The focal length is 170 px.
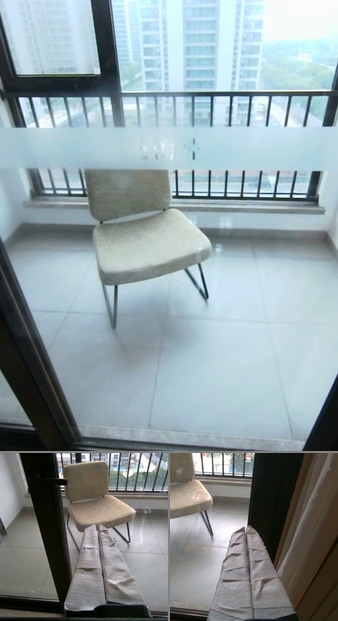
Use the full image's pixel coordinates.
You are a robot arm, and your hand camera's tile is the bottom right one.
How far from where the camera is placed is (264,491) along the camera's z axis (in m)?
0.535

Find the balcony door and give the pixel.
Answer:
(273, 489)

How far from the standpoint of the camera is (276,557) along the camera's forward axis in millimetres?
690

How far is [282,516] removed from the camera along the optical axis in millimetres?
582

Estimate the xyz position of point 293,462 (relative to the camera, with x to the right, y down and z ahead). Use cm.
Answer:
(10.1, -19.5, 48.0)

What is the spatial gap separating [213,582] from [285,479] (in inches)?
37.27

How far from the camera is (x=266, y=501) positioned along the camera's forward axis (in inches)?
21.79

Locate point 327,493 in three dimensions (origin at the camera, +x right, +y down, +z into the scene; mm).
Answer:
(94, -56, 241)

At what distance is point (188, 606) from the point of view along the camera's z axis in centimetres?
111.4

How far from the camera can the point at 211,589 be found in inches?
47.84

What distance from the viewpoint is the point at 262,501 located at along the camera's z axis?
554 mm

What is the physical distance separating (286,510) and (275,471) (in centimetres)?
12.9

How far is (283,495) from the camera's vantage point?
21.25 inches

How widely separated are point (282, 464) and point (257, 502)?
0.422 ft
